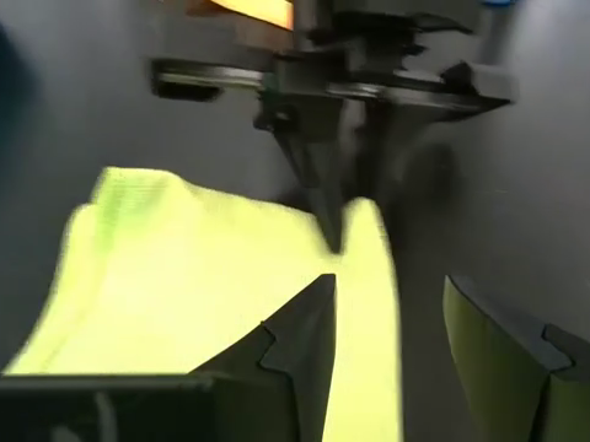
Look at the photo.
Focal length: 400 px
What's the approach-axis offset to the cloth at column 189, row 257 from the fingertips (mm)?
82mm.
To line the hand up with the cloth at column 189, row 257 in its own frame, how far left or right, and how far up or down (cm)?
Left by 9.3cm, down by 2.7cm.
